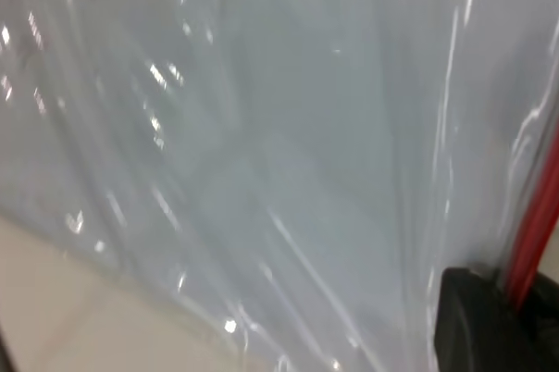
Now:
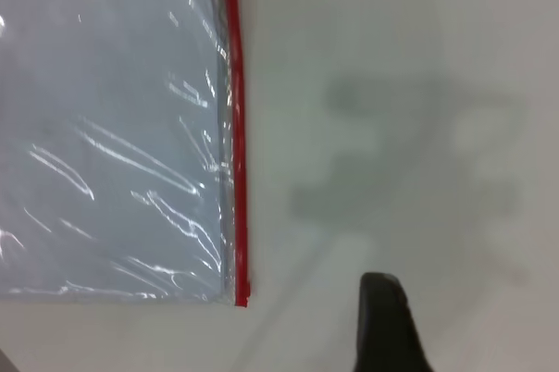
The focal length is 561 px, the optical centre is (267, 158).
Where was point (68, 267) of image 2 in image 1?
[134, 221]
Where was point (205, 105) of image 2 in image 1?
out of view
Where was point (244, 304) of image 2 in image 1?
out of view
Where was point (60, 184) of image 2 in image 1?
[150, 49]
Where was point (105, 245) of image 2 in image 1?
[209, 199]
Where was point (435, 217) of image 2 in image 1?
out of view
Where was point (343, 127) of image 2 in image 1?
out of view
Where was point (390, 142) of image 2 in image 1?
out of view
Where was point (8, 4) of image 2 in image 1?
out of view
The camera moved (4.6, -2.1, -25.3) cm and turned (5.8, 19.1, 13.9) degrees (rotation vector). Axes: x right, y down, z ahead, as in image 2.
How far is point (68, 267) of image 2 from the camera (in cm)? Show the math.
In image 1: (134, 221)
Lens distortion: small
Corrected for the turn = (134, 221) rotated by (-5.8, -19.1, -13.9) degrees = (-62, 354)
Shift in x = -62 - 68 = -130 px
Pixels from centre = -62 - 267 = -329 px
Depth = (focal length * move right - pixels from centre * move ahead) / shift = (561 * 4.6 - (-329) * (-25.3)) / (-130) = (2580.6 - 8323.7) / (-130) = -5743.1 / (-130) = 44.2 cm
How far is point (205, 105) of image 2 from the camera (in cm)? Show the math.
In image 1: out of view, so can't triangulate
Depth: about 41.9 cm
